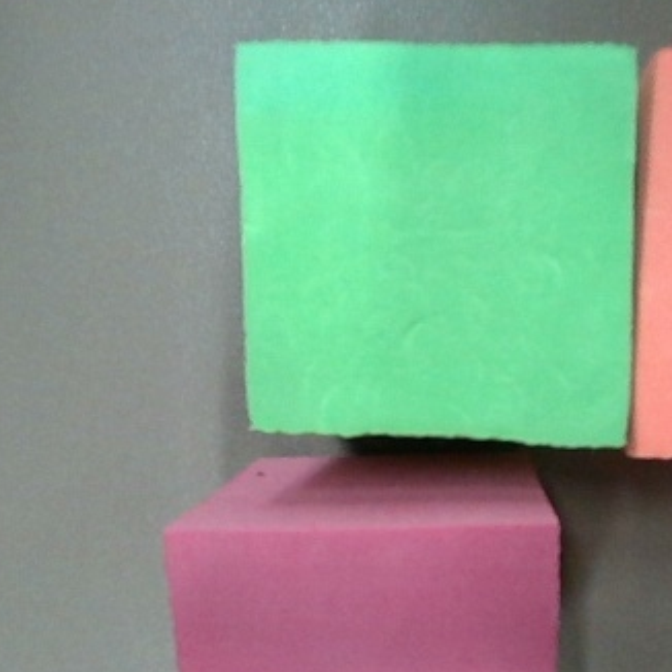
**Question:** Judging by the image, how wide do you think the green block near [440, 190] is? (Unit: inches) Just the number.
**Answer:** 2.3

